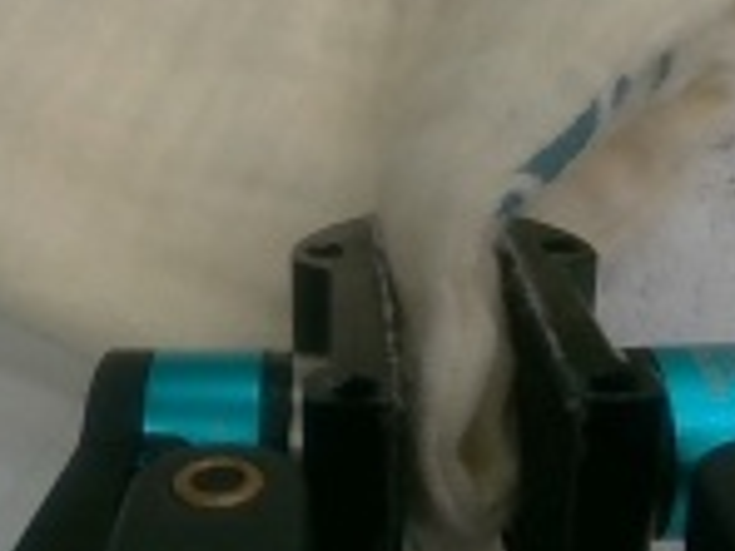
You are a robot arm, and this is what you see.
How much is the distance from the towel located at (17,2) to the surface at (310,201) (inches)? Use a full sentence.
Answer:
Taking depth into account, the towel located at (17,2) and the surface at (310,201) are 1.9 inches apart.
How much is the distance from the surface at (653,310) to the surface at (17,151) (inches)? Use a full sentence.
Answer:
Taking depth into account, the surface at (653,310) and the surface at (17,151) are 2.8 inches apart.
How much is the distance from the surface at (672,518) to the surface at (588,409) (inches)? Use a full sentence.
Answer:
Taking depth into account, the surface at (672,518) and the surface at (588,409) are 0.4 inches apart.
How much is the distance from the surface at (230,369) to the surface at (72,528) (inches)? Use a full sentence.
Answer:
Taking depth into account, the surface at (230,369) and the surface at (72,528) are 0.7 inches apart.
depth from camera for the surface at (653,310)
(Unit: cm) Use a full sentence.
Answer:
In camera coordinates, the surface at (653,310) has a depth of 12.0 centimetres.
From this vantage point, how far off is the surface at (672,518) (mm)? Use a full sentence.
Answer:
The z-distance from the camera to the surface at (672,518) is 77 millimetres.
